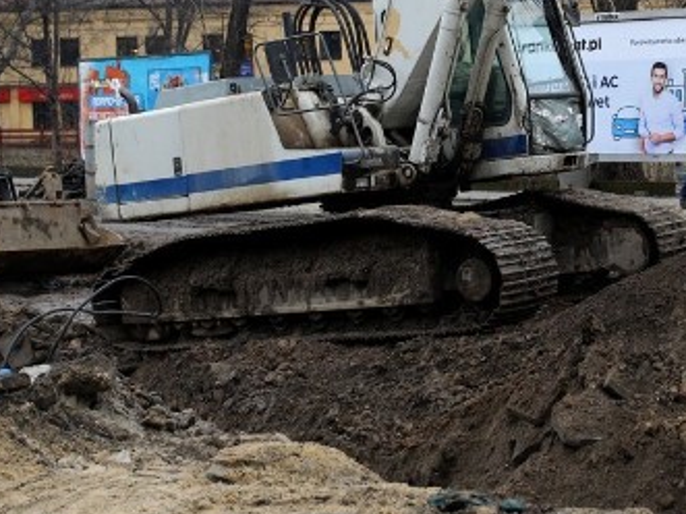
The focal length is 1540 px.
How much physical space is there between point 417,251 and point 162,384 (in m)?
1.86

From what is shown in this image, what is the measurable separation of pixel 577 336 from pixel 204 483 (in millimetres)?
2019

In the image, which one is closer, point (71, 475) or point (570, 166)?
point (71, 475)

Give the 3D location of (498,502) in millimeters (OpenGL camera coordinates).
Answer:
(600, -944, -5979)

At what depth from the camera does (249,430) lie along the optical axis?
8.90 meters

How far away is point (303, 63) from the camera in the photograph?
430 inches

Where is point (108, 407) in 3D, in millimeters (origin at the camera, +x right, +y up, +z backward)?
(-1205, -775, -8364)

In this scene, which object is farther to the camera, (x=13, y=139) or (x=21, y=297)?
(x=13, y=139)

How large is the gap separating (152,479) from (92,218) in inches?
350

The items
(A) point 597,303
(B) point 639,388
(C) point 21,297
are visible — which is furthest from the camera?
(C) point 21,297

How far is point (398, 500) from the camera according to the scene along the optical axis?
20.3 feet

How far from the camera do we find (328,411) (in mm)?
8768

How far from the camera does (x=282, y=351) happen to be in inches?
404

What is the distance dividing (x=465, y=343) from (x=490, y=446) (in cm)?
247

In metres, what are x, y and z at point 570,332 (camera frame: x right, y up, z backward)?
(1.17, -0.39, -7.88)

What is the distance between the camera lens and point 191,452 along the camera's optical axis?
25.4 feet

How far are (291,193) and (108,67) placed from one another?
772 inches

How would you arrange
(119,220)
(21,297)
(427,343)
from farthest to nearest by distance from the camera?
(21,297), (119,220), (427,343)

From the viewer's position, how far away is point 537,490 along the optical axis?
646 cm

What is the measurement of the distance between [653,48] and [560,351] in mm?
14749

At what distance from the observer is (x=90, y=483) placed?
6.88 m

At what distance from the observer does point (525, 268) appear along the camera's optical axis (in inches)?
385

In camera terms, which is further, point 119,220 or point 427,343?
point 119,220
